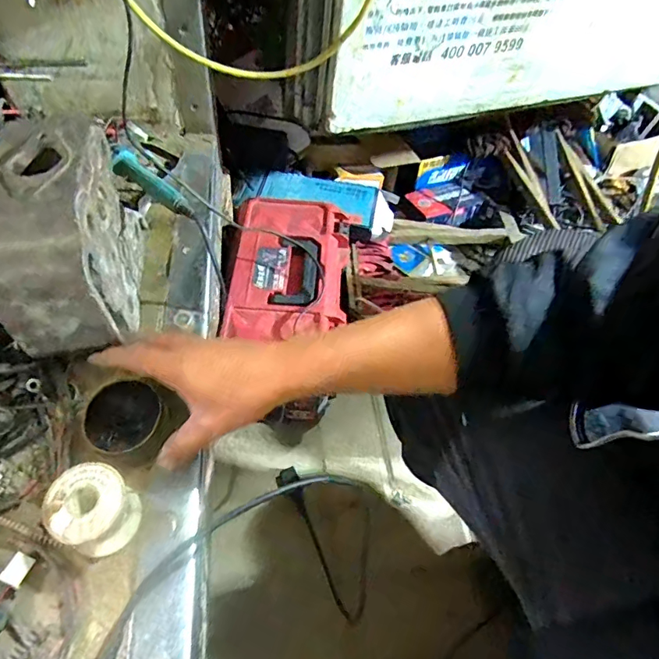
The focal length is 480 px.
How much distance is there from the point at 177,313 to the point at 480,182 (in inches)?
35.71

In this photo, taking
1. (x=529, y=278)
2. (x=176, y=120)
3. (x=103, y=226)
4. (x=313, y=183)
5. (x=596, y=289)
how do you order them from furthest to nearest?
(x=313, y=183) > (x=176, y=120) > (x=103, y=226) > (x=529, y=278) > (x=596, y=289)

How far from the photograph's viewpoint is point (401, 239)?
1.017 metres

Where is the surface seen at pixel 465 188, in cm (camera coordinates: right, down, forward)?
(31.2, -32.6, 111.8)

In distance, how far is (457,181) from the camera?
1147 millimetres

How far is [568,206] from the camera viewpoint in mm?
1131

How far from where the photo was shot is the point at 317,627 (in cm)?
60.9

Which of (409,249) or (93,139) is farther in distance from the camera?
(409,249)

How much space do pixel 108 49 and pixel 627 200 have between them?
1.157m

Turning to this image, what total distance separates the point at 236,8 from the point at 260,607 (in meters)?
1.040

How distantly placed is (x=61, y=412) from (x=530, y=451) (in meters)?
0.398

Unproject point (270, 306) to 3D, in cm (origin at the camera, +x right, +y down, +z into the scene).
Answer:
(-8.6, -3.2, 68.4)

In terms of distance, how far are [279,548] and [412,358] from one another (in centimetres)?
43.2

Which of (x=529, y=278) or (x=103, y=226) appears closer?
(x=529, y=278)

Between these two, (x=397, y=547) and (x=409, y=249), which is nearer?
(x=397, y=547)

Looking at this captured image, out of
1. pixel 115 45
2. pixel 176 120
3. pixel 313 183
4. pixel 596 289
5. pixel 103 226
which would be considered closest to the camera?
pixel 596 289

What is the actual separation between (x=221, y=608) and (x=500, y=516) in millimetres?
396

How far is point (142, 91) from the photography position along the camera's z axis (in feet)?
2.036

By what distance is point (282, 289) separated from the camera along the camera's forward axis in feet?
2.305

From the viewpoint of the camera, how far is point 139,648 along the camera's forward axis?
1.047ft

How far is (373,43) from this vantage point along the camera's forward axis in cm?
60.1

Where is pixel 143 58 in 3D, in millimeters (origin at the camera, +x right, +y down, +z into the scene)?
(-232, -338, 587)

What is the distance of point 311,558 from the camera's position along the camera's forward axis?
0.653 meters
